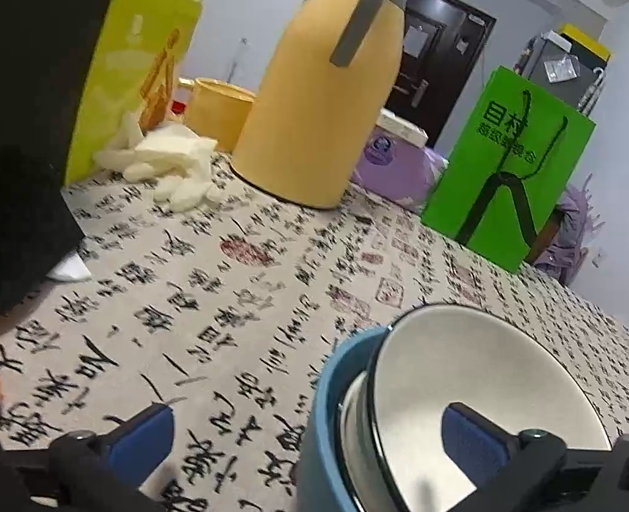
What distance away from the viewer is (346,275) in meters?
0.40

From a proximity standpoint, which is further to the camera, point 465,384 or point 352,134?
point 352,134

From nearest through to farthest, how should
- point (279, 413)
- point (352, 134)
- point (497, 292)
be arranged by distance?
point (279, 413), point (352, 134), point (497, 292)

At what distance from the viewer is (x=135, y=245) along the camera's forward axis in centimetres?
30.4

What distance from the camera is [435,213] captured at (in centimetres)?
67.8

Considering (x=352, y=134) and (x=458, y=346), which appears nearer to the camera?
(x=458, y=346)

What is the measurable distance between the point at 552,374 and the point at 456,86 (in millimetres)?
4994

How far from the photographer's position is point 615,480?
2.65 inches

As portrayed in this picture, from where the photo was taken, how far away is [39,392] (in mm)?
168

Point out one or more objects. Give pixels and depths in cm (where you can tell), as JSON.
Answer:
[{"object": "blue bowl", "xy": [331, 439]}, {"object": "white bowl", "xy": [482, 379], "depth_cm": 17.9}]

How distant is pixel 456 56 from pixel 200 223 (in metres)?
4.90

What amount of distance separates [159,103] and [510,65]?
15.954ft

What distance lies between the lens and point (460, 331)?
17.3 centimetres

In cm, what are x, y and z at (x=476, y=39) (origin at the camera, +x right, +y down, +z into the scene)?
(175.1, -238.0, 433.3)

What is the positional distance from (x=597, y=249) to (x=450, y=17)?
3.47 metres

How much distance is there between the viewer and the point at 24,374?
0.17 m

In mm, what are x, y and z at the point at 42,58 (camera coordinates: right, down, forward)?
(-169, -128, 229)

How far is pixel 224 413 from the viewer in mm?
206
